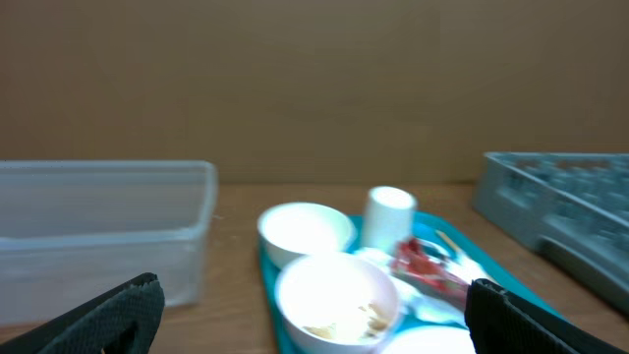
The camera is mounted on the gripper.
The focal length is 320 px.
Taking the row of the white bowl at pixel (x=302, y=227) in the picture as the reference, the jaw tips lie below it.
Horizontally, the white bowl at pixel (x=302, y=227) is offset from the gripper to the left.
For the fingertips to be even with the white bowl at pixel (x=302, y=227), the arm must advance 12 in.
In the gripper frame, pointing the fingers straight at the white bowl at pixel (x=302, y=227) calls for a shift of 1 in to the left and 8 in down.
